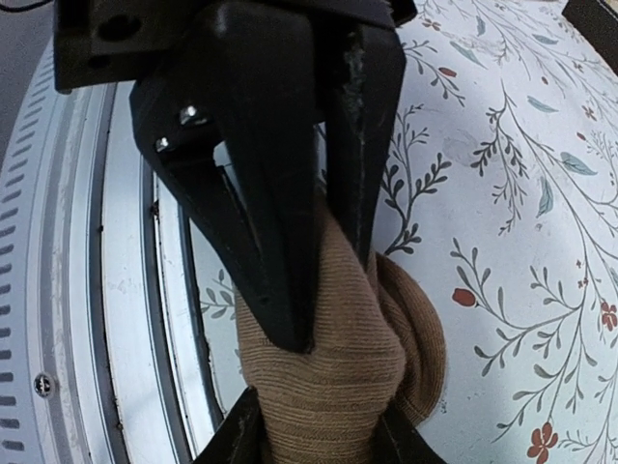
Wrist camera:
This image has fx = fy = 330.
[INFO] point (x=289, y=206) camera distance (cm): 6.2
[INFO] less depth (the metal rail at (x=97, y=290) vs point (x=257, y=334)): point (x=257, y=334)
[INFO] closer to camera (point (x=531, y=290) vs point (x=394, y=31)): point (x=394, y=31)
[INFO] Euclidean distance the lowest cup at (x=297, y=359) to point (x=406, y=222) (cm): not visible
